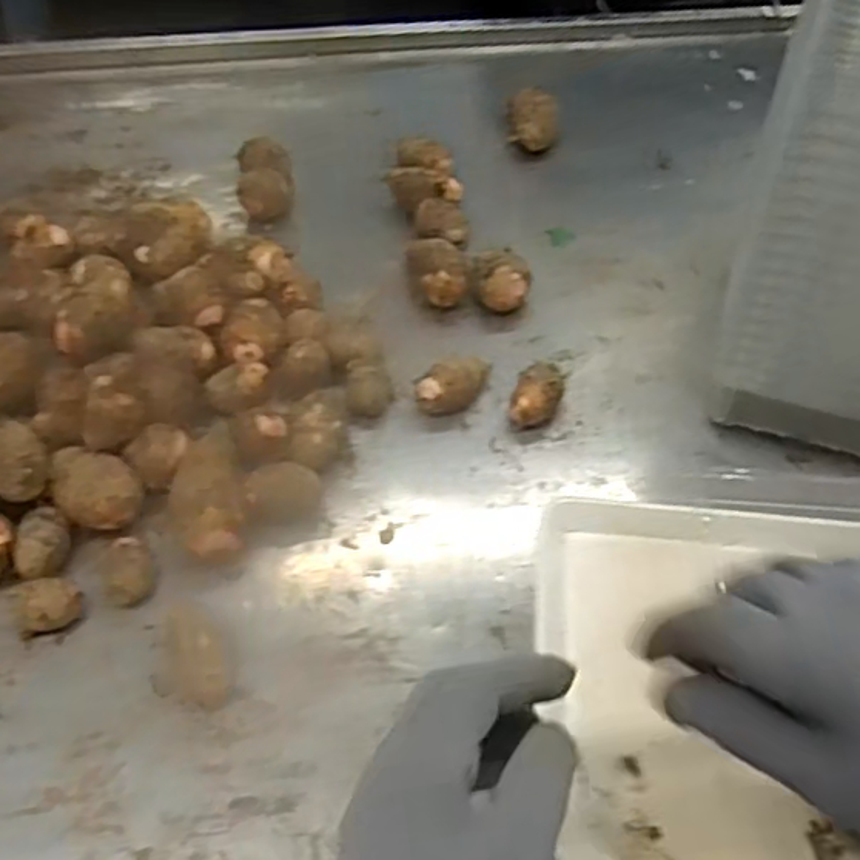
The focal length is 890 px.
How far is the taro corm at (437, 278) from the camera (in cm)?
78.2
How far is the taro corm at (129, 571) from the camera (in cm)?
59.8
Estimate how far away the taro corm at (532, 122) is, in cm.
94.1
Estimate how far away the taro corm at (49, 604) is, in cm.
59.0
